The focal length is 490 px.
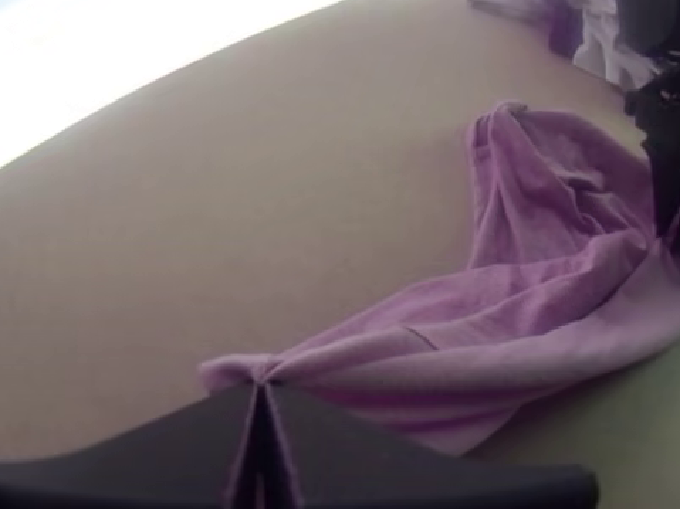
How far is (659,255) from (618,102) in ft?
0.970

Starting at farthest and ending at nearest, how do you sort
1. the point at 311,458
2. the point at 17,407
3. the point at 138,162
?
the point at 138,162 → the point at 17,407 → the point at 311,458

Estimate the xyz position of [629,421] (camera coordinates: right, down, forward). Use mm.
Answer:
(200, 108, 276)

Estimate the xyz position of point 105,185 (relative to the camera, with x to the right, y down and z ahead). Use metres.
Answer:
(-0.220, -0.068, 0.423)

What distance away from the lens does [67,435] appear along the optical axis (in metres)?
0.267

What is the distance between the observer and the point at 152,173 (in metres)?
0.431

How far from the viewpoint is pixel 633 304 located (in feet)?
0.970

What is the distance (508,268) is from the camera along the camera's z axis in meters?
0.316

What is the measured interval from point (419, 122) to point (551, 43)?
11.51 inches

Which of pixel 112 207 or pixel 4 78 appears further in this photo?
pixel 4 78

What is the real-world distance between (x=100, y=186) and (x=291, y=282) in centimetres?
22.2

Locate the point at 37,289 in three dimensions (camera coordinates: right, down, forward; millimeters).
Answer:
(-244, 28, 343)

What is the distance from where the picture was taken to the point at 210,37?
710 millimetres

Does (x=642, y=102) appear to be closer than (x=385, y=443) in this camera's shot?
No

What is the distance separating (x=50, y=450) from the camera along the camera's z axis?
260 millimetres

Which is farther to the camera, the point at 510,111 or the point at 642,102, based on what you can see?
the point at 510,111

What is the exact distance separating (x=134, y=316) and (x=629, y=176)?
435 millimetres

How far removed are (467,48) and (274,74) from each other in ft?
0.832

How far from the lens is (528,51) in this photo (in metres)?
0.588

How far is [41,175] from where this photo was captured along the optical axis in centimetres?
43.9

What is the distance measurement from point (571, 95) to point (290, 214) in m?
0.380

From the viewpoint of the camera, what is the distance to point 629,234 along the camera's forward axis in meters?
0.317

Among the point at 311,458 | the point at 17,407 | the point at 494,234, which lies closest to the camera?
the point at 311,458
